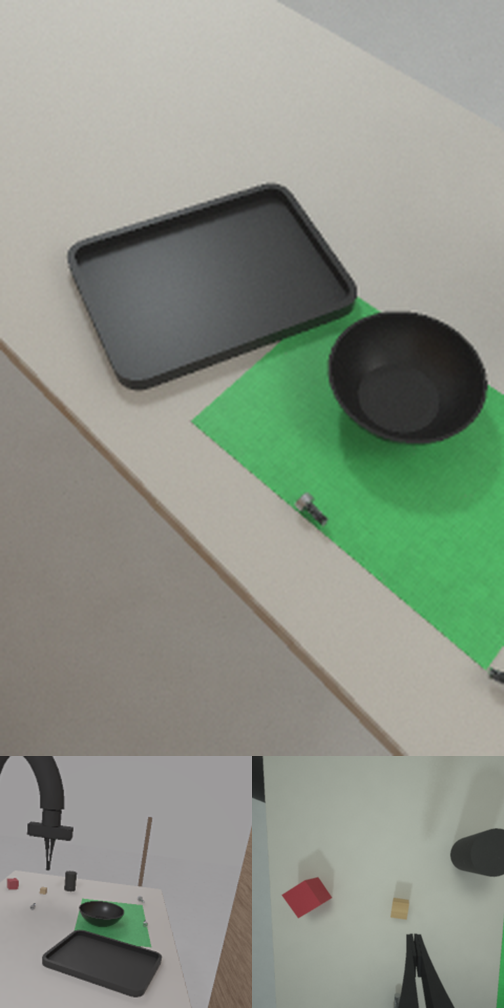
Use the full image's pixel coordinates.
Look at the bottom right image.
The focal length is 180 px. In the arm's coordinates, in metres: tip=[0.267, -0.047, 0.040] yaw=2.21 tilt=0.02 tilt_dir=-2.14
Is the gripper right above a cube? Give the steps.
Cube: pixel (400, 908)
Going straight down, the gripper lands at: (409, 910)
Offset right in the image ≈ -0.012 m
Offset up in the image ≈ 0.008 m
Image right, in the arm's axes = (cos(yaw), sin(yaw)) = (cos(2.21), sin(2.21)) = (-0.597, 0.803)
Image up, in the arm's axes = (-sin(yaw), cos(yaw)) = (-0.803, -0.597)
Move = offset right × image right + offset up × image up = -0.012 × (-0.597, 0.803) + 0.008 × (-0.803, -0.597) = (0.001, -0.014) m
Target = tip + move = (0.267, -0.047) + (0.001, -0.014) = (0.268, -0.061) m
Length of the move = √(0.001² + (-0.014)²) = 0.014 m
Lined up (within 0.02 m)? 0.014 < 0.02, so yes
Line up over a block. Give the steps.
Block: pixel (306, 896)
Going straight down, the gripper lands at: (409, 910)
Offset right in the image ≈ -0.113 m
Offset up in the image ≈ 0.024 m
Image right, in the arm's axes = (cos(yaw), sin(yaw)) = (cos(2.21), sin(2.21)) = (-0.597, 0.803)
Image up, in the arm's axes = (-sin(yaw), cos(yaw)) = (-0.803, -0.597)
Move = offset right × image right + offset up × image up = -0.113 × (-0.597, 0.803) + 0.024 × (-0.803, -0.597) = (0.048, -0.105) m
Target = tip + move = (0.267, -0.047) + (0.048, -0.105) = (0.315, -0.152) m
Length of the move = √(0.048² + (-0.105)²) = 0.115 m
Lined up already (within 0.02 m)? 0.115 ≥ 0.02, so no
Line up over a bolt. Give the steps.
Bolt: pixel (396, 999)
Going straight down, the gripper lands at: (409, 910)
Offset right in the image ≈ -0.016 m
Offset up in the image ≈ -0.117 m
Image right, in the arm's axes = (cos(yaw), sin(yaw)) = (cos(2.21), sin(2.21)) = (-0.597, 0.803)
Image up, in the arm's axes = (-sin(yaw), cos(yaw)) = (-0.803, -0.597)
Move = offset right × image right + offset up × image up = -0.016 × (-0.597, 0.803) + (-0.117) × (-0.803, -0.597) = (0.104, 0.057) m
Target = tip + move = (0.267, -0.047) + (0.104, 0.057) = (0.371, 0.010) m
Length of the move = √(0.104² + 0.057²) = 0.119 m
Lined up already (within 0.02 m)? 0.119 ≥ 0.02, so no
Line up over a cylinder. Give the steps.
Cylinder: pixel (486, 852)
Going straight down, the gripper lands at: (409, 910)
Offset right in the image ≈ 0.062 m
Offset up in the image ≈ 0.070 m
Image right, in the arm's axes = (cos(yaw), sin(yaw)) = (cos(2.21), sin(2.21)) = (-0.597, 0.803)
Image up, in the arm's axes = (-sin(yaw), cos(yaw)) = (-0.803, -0.597)
Move = offset right × image right + offset up × image up = 0.062 × (-0.597, 0.803) + 0.070 × (-0.803, -0.597) = (-0.093, 0.008) m
Target = tip + move = (0.267, -0.047) + (-0.093, 0.008) = (0.174, -0.039) m
Length of the move = √((-0.093)² + 0.008²) = 0.093 m
Lined up already (within 0.02 m)? 0.093 ≥ 0.02, so no
